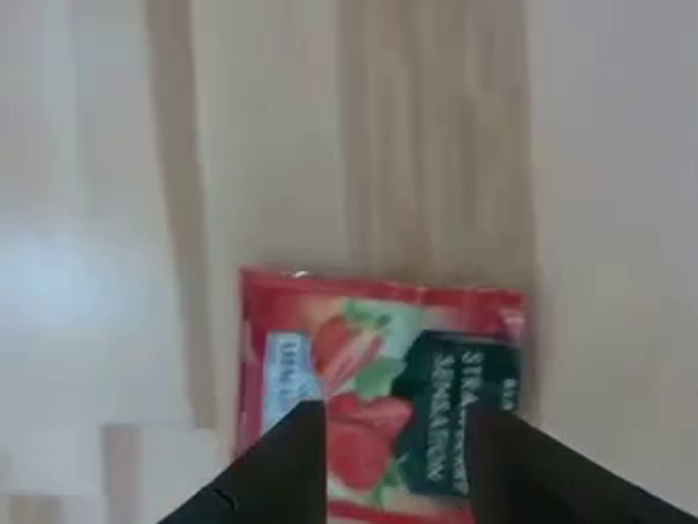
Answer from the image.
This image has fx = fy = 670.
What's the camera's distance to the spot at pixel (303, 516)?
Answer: Around 75 millimetres
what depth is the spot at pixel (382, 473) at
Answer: Around 163 millimetres
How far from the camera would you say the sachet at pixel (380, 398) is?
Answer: Around 162 millimetres
